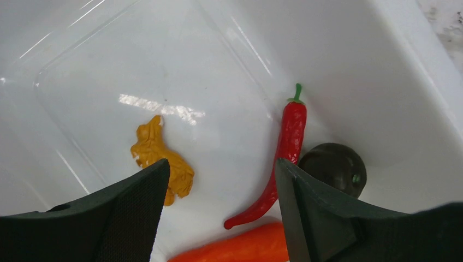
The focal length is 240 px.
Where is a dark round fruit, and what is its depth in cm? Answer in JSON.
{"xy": [332, 162], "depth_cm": 22.3}
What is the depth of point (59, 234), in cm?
5.3
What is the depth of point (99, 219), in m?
0.069
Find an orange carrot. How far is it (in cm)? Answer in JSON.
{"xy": [257, 245], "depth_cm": 24.3}
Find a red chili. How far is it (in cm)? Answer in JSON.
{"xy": [295, 112], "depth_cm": 24.5}
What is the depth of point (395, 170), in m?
0.206
